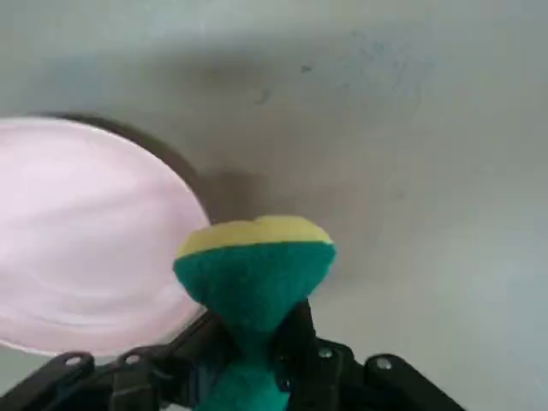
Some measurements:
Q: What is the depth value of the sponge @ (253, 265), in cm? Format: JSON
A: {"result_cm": 12.7}
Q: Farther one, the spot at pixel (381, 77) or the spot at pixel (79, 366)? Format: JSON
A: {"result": "spot at pixel (381, 77)"}
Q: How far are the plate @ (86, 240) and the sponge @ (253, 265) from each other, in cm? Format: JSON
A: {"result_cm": 18.6}
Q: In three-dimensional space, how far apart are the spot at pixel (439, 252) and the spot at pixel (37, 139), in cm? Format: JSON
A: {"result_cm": 34.5}
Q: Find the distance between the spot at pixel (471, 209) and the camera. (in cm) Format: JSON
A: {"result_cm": 30.7}
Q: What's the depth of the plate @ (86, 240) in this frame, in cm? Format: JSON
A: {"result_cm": 25.2}
